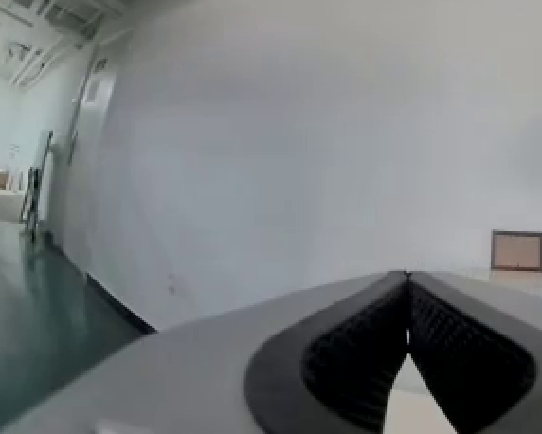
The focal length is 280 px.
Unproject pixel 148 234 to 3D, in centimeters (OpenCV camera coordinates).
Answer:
(-75.1, 12.1, 192.9)

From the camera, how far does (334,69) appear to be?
1.083m

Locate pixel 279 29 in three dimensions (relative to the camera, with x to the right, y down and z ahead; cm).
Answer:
(-2.7, -93.4, 131.2)

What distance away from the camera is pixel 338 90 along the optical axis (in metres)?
1.066

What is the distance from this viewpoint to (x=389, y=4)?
91.9cm

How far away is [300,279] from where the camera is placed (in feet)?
3.835

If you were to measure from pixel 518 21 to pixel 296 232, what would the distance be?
3.927 ft

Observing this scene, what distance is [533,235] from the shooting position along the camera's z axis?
615mm

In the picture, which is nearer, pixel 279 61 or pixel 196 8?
pixel 279 61

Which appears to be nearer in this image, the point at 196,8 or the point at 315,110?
the point at 315,110

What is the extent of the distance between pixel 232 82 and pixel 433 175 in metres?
1.161

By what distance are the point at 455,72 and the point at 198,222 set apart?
1.394 metres

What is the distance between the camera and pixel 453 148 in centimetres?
77.2

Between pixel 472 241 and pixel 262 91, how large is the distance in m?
1.133

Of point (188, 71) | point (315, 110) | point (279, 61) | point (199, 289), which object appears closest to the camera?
point (315, 110)

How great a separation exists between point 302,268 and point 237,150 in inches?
24.86

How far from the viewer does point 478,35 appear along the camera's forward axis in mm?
684

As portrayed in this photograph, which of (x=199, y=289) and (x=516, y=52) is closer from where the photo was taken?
(x=516, y=52)

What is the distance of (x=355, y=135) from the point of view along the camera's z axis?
1.013 metres

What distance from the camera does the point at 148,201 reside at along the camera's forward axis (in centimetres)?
194.8

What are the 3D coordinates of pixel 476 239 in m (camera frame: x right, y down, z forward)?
(0.603, 0.106, 0.735)

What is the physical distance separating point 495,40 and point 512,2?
0.201 metres

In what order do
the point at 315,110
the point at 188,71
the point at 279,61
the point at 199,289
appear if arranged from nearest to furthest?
the point at 315,110 → the point at 279,61 → the point at 199,289 → the point at 188,71
